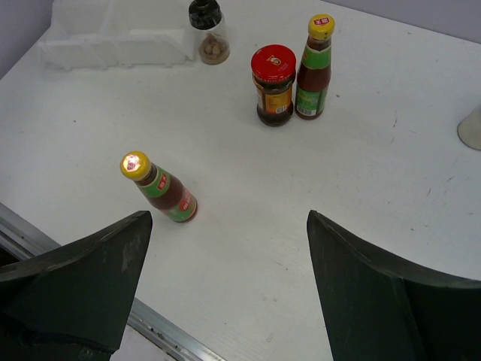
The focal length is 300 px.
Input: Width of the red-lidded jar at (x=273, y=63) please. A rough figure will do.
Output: I'd put it at 5 cm.
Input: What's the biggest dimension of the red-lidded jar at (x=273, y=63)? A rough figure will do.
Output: I'd say 14 cm.
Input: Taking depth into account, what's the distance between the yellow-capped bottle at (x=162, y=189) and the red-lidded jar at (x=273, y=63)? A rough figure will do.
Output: Looks like 24 cm.
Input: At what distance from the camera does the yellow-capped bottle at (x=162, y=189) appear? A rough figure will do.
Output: Estimated at 38 cm.
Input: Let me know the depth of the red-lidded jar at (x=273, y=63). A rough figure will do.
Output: It's roughly 42 cm from the lens.
